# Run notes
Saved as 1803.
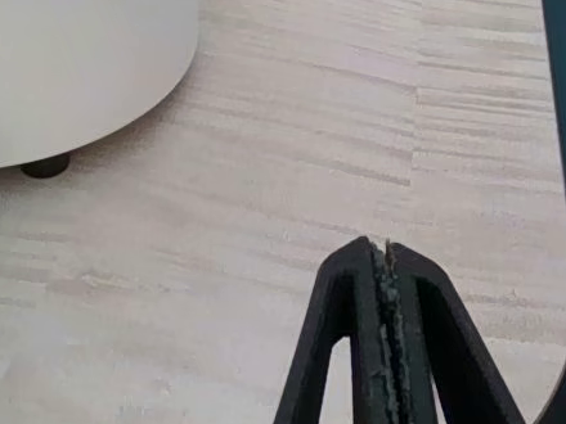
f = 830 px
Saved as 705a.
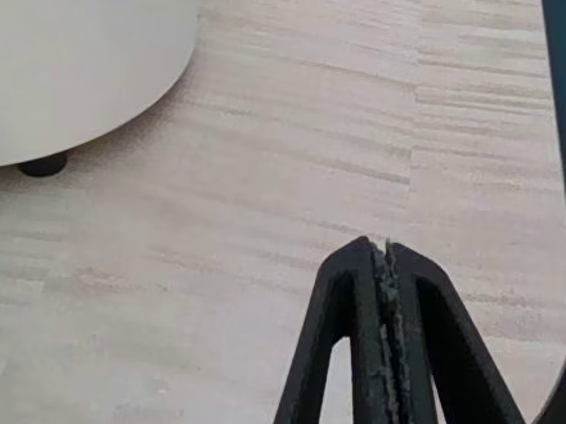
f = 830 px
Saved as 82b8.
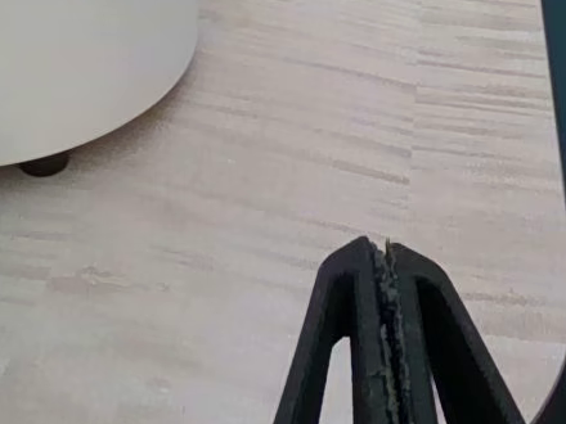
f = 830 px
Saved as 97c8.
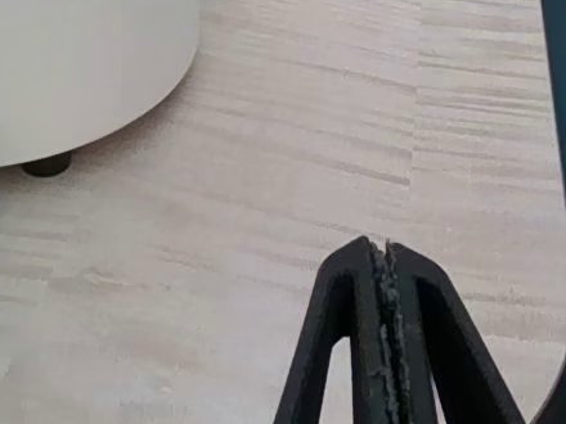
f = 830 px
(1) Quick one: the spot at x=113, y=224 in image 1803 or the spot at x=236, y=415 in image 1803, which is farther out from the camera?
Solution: the spot at x=113, y=224 in image 1803
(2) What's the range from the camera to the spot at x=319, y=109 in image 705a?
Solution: 0.378 m
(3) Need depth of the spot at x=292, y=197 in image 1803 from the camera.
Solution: 0.335 m
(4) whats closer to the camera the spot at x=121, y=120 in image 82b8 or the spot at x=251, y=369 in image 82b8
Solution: the spot at x=251, y=369 in image 82b8
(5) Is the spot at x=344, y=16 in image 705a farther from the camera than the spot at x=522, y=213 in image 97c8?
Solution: yes
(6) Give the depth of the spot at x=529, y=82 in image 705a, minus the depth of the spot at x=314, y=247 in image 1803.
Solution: 0.089 m
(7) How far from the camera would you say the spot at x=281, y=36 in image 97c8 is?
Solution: 0.426 m
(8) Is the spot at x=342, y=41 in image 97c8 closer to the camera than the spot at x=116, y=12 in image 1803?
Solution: no
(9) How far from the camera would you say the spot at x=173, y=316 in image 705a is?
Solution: 0.286 m
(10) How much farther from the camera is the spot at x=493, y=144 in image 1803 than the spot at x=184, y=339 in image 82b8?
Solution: 0.086 m
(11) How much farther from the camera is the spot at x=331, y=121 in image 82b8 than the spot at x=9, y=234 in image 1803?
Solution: 0.060 m
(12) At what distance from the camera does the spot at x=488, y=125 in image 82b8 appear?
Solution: 0.379 m
